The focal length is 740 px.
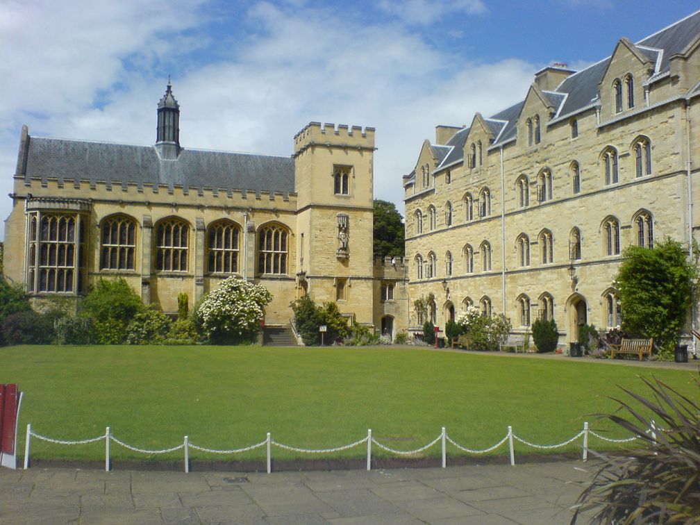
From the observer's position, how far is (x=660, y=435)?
4.64m

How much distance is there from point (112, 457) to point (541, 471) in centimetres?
520

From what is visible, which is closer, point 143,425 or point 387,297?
point 143,425

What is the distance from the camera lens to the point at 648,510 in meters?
4.37

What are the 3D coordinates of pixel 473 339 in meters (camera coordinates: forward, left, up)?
(33.59, -5.67, -3.54)

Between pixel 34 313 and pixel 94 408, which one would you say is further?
pixel 34 313

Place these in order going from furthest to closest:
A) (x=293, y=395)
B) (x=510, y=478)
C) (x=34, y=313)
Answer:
(x=34, y=313), (x=293, y=395), (x=510, y=478)

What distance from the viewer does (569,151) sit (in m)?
31.3

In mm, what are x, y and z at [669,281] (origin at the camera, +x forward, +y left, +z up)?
(25141, -10937, -653)

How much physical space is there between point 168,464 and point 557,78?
3256 cm

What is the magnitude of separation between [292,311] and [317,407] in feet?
94.2

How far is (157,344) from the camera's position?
35781 mm

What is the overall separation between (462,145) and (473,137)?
3.38m

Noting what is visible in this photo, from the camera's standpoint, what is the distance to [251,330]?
3712 cm

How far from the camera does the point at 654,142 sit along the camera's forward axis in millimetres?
26562

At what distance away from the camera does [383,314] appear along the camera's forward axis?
43.4 metres

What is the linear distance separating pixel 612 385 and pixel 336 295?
24524 mm

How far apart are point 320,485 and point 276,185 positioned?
36.3m

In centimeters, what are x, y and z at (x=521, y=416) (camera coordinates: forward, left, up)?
(1214, -284, -254)

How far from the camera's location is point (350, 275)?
4038cm

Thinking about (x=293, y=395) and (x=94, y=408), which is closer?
(x=94, y=408)

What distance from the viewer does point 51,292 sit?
120ft

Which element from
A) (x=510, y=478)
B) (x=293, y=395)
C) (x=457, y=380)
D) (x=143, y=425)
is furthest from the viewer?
(x=457, y=380)
